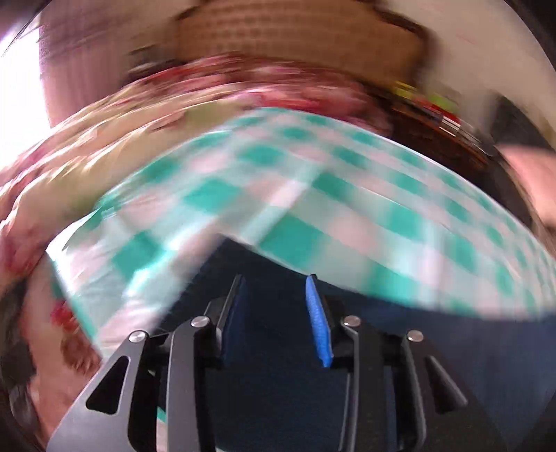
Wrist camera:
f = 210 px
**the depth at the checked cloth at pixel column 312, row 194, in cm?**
Roughly 26.7 centimeters from the viewpoint.

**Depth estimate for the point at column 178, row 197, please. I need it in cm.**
24.4 centimeters.

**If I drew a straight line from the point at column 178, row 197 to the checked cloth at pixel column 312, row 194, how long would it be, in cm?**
Estimated: 17.0 centimeters.

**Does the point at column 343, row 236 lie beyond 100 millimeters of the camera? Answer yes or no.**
Yes

